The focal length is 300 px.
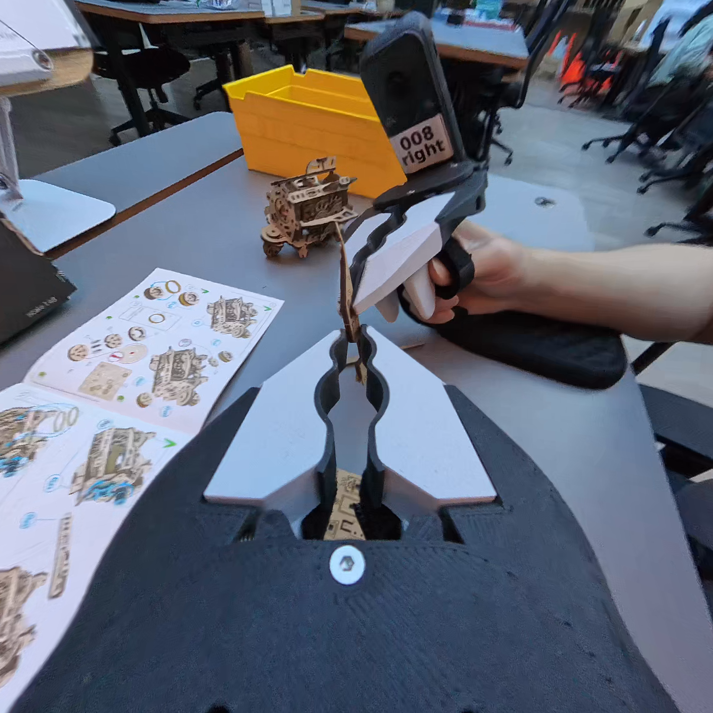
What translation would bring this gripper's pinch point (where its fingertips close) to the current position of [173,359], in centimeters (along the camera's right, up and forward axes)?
(-14.8, -1.7, 8.9)

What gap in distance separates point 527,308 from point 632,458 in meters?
0.143

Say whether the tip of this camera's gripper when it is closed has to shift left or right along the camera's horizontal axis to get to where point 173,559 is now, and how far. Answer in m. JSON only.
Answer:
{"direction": "left", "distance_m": 0.033}

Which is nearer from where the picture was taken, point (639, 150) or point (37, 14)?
point (37, 14)

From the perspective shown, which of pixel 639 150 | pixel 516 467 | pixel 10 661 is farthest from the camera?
pixel 639 150

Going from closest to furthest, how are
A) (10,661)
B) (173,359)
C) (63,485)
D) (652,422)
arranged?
1. (10,661)
2. (63,485)
3. (173,359)
4. (652,422)

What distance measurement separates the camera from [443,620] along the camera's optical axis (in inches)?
1.73

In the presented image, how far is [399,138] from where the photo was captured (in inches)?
8.45

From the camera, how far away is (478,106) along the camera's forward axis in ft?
5.518

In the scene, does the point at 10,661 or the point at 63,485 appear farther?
the point at 63,485

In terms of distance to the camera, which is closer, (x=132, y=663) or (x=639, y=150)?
(x=132, y=663)

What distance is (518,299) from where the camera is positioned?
0.861 ft

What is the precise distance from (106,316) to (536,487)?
33.4 cm

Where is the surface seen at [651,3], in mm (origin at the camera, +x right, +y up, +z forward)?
(3859, 4617, 3913)

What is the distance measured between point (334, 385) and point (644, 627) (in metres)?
0.228

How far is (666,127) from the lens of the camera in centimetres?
284.0

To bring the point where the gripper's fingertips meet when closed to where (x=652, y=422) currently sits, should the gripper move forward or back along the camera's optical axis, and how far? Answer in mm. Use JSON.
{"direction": "forward", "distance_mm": 241}

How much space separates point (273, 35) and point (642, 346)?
131.53 inches

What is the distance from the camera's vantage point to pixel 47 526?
0.552 feet

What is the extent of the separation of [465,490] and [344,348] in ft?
0.246

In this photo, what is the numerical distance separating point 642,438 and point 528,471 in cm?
26.1

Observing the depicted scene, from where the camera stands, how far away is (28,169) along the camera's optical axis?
1846 millimetres

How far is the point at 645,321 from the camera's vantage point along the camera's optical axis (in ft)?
0.894

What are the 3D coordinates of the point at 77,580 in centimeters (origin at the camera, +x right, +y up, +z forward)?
(-14.6, -11.7, 15.6)

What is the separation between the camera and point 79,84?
2.953m

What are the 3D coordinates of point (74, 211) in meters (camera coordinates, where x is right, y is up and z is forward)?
(-0.336, 0.172, 0.356)

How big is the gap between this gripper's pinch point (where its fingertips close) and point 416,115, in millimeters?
159
